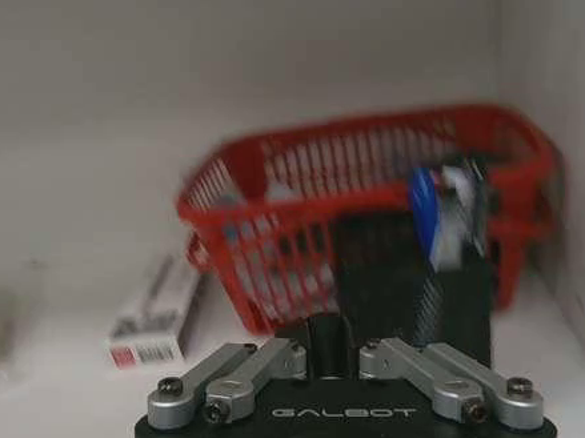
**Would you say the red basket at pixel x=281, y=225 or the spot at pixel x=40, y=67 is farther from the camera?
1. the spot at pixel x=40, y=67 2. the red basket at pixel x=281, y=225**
1

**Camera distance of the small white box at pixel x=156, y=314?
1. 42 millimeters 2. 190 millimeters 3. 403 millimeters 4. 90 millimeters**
3

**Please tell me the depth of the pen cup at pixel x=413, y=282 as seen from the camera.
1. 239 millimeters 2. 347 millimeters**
1

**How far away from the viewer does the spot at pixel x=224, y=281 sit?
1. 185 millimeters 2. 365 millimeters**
2

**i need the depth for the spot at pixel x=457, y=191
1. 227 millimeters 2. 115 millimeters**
1

